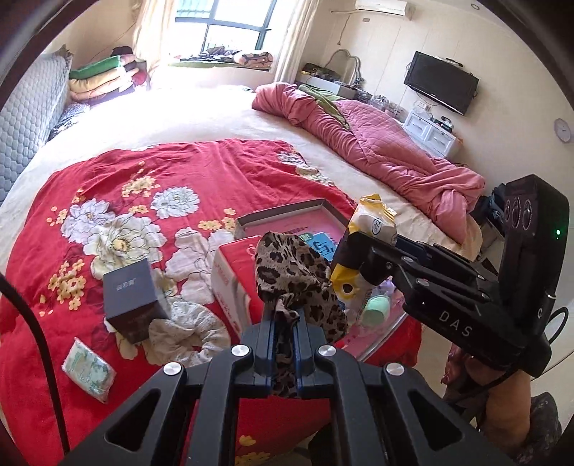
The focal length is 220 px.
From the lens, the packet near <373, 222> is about 15 centimeters away.
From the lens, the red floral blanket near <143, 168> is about 45 centimeters away.
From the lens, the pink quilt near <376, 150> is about 75 centimeters away.
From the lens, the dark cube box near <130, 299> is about 20 centimeters away.
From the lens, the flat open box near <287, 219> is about 45 centimeters away.
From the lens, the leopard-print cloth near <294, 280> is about 11 centimeters away.
